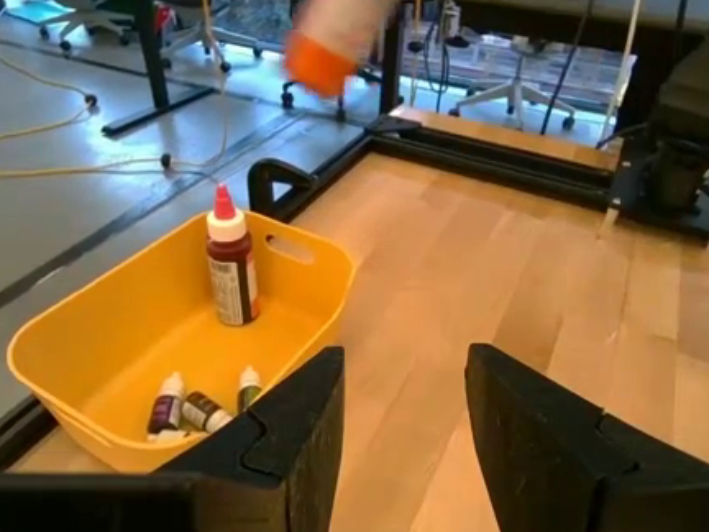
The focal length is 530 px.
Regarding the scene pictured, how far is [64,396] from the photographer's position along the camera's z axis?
34.8cm

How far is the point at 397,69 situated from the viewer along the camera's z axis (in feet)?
7.934

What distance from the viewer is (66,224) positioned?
209.3 centimetres

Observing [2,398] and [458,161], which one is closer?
[458,161]

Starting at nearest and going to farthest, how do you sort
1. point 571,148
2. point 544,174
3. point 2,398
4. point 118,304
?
point 118,304, point 544,174, point 571,148, point 2,398

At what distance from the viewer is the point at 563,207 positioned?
612 mm

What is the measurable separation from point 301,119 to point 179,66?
3.923 ft

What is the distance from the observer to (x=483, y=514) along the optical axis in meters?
0.316

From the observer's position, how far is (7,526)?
1.34 inches

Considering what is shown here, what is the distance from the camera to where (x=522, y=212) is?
59.8 centimetres

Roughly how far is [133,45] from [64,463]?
4.213m

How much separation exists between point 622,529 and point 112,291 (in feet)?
1.222

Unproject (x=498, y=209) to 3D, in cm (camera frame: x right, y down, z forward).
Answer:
(16.3, -6.4, 60.3)

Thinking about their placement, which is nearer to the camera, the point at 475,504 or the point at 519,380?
the point at 519,380

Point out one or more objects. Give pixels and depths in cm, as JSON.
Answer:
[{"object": "red bottle", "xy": [227, 271], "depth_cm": 40.7}, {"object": "bin", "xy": [161, 363], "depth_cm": 40.3}]

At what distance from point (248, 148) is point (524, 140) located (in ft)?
7.004

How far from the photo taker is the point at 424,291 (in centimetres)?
48.3

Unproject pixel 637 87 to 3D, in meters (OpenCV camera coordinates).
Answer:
(0.449, -0.283, 0.835)
